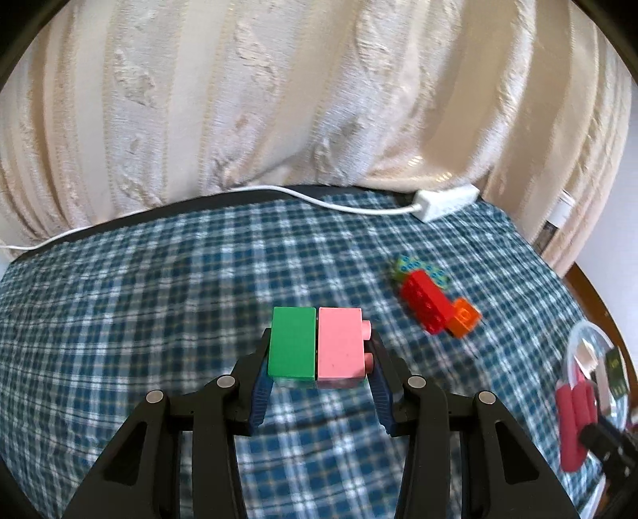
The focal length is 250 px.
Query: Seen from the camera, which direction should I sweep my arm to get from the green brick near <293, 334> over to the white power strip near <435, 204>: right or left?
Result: Right
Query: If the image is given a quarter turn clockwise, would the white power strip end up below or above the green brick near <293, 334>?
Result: Below
